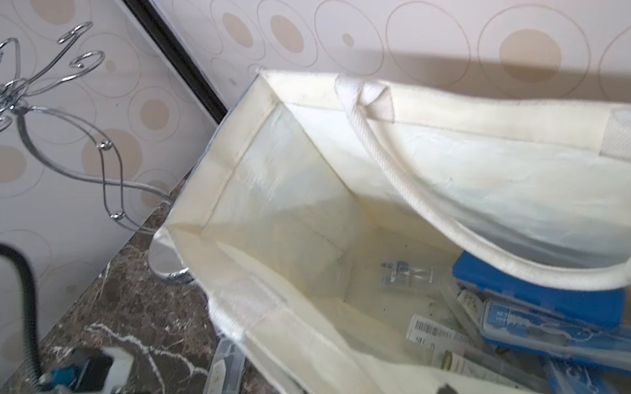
How far back from the lens is point (x=432, y=201)? Report lengths in millimetres. Number only. Answer: 307
distance camera the open canvas bag @ (x=277, y=191)
Report lengths in millimetres. Number only. Answer: 352
Do you think point (x=71, y=306) or point (x=331, y=85) is closer to the camera? Answer: point (x=331, y=85)
How far away from the viewer does point (x=281, y=207) sit? Report lengths in millimetres. Number only. Answer: 360
For this image, determine the depth of point (x=283, y=47). Report lengths in millimetres. Number only. Answer: 569
As seen in the photo, which lies farther from the camera: point (x=72, y=258) or point (x=449, y=270)? Answer: point (x=72, y=258)
